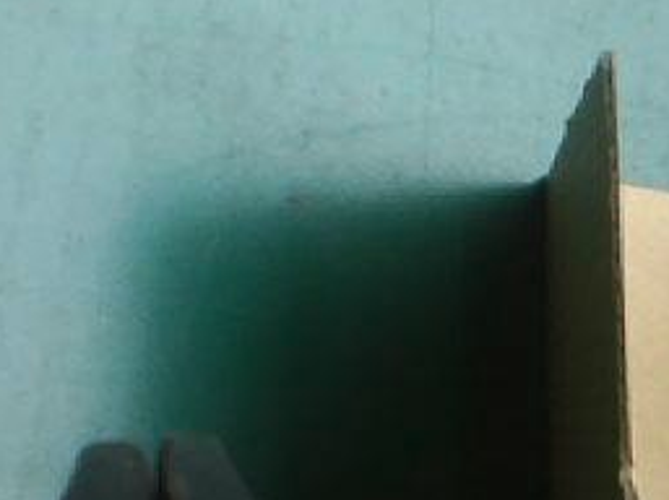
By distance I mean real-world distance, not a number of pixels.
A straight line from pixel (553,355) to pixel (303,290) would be 2.4 in long.
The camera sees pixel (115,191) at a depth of 9.5 in.
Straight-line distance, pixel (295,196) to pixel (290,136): 0.5 in.
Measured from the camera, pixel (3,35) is 9.1 in away.
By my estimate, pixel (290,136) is 10.5 in from the camera.
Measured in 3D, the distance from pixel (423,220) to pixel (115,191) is 2.9 in.
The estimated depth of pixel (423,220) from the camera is 11.2 in.
